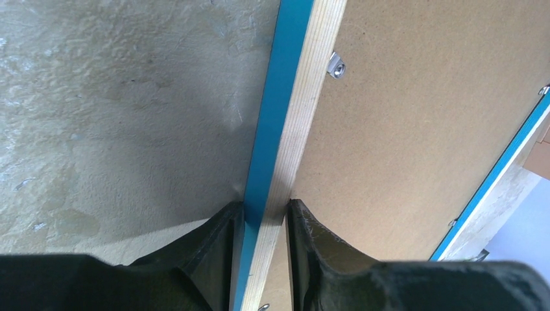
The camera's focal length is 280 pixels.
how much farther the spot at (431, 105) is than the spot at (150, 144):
7.4 centimetres
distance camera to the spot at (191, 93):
10.5 centimetres
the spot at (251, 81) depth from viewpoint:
11.4 centimetres
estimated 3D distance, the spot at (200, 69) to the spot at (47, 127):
5.2 centimetres
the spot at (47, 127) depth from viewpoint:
8.6 centimetres
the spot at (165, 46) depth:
9.2 centimetres
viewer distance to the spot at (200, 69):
10.1 centimetres
